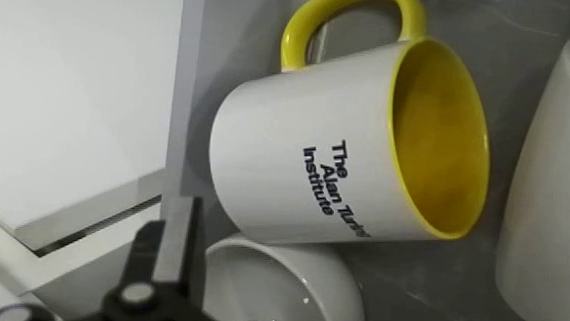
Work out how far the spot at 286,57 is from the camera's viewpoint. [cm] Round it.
34 centimeters
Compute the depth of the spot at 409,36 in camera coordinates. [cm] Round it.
28 centimeters
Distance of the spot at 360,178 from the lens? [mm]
258 millimeters
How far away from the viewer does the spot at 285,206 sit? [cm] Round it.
29 centimeters
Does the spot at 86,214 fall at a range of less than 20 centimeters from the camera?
no
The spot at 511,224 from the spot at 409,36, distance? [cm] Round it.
8 centimeters
